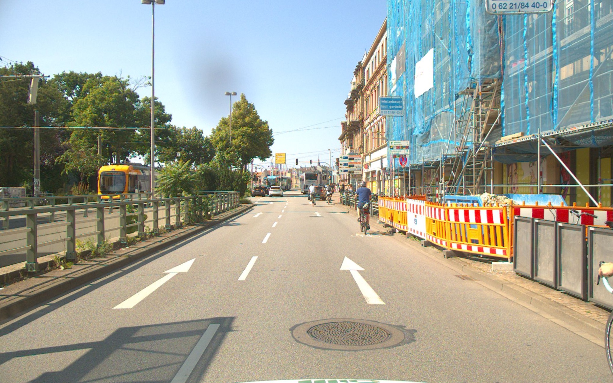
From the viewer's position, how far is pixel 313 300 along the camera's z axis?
23.9 feet

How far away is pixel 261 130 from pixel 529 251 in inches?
2534

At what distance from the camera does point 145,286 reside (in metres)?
8.34

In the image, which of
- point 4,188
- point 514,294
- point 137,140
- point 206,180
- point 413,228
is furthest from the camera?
point 137,140

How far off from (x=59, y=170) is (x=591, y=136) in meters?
56.0

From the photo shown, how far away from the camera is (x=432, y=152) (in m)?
24.2

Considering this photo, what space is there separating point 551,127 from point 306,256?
6.91 metres

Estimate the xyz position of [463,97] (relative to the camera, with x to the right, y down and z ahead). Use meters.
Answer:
(5.80, -3.30, 19.68)

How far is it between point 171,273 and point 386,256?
5.01 meters

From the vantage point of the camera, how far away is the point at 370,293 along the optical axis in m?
7.77

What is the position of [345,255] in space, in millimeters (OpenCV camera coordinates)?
(809, 1509, 12139)

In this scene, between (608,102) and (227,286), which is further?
(608,102)

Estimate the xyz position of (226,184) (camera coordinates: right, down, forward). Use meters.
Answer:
(-7.33, -0.34, 44.38)

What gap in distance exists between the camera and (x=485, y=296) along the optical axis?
7657mm

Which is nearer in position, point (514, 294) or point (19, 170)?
point (514, 294)

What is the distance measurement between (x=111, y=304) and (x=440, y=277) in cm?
553

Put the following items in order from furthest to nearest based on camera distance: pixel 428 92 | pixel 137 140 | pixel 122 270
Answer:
pixel 137 140, pixel 428 92, pixel 122 270

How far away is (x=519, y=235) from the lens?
890cm

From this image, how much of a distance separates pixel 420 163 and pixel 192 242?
14.8 meters

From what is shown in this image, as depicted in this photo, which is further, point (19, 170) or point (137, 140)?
point (137, 140)

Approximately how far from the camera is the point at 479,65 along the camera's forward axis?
15.8 metres

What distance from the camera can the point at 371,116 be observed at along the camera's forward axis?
57920 mm

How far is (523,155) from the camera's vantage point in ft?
52.5
